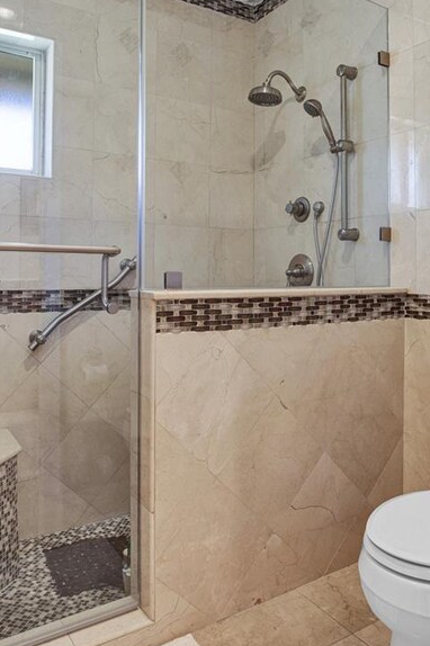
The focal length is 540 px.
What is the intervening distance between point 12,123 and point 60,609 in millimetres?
1451

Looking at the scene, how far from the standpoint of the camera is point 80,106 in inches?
67.2

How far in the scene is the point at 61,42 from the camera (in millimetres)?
1672

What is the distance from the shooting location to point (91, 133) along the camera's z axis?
1.73 m

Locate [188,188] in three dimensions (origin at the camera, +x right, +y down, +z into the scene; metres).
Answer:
(-0.09, -0.48, 1.86)

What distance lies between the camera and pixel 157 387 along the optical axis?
5.20 feet

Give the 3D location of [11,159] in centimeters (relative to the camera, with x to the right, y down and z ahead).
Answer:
(-63, -51, 164)

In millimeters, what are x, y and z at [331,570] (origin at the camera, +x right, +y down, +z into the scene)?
(419, 880, 2020)

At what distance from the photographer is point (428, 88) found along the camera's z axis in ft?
6.56

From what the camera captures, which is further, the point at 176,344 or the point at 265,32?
the point at 265,32

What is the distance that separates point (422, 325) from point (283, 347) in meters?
0.66

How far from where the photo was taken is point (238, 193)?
1999 mm

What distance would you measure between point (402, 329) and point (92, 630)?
1.49 metres

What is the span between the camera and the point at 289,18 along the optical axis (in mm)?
2084

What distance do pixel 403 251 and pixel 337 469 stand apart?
2.92ft

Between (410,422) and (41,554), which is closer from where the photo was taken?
(41,554)

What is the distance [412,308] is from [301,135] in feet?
2.69

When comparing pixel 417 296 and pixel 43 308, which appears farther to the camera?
pixel 417 296

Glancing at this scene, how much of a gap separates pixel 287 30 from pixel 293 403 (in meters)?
1.46

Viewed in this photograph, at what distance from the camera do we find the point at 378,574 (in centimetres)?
124

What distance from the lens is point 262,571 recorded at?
1.84 meters
